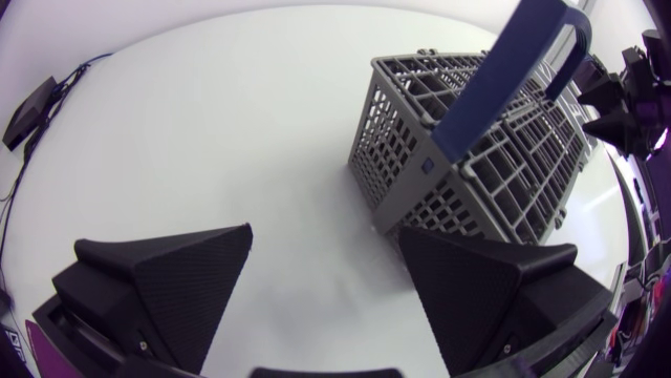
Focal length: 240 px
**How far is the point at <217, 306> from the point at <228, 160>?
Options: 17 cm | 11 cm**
17 cm

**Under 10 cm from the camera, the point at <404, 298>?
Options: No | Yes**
No

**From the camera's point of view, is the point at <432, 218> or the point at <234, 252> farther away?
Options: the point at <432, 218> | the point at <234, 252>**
the point at <432, 218>

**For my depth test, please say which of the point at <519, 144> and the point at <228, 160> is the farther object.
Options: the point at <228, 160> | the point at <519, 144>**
the point at <228, 160>

